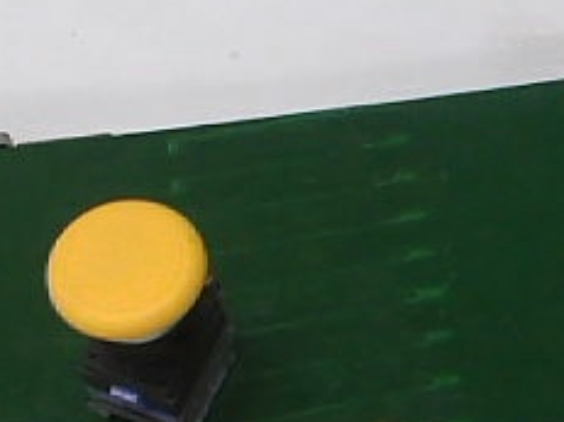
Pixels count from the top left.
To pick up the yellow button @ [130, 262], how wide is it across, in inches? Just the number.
1.5
